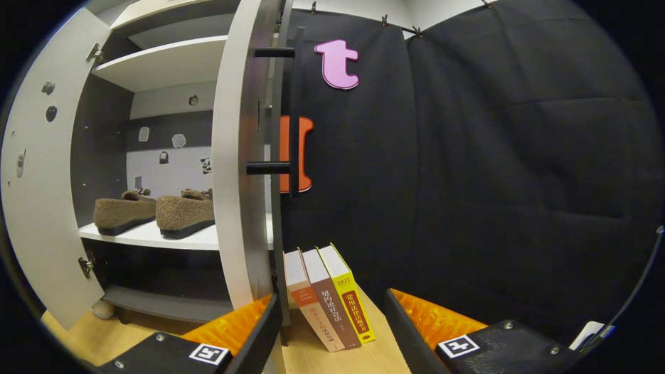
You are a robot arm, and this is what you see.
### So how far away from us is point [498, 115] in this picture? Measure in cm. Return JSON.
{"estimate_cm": 62.7}

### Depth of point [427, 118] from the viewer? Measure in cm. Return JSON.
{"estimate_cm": 92.1}

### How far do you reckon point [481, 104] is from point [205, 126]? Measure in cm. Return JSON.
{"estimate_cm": 97.1}

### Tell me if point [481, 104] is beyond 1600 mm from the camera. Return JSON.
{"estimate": false}

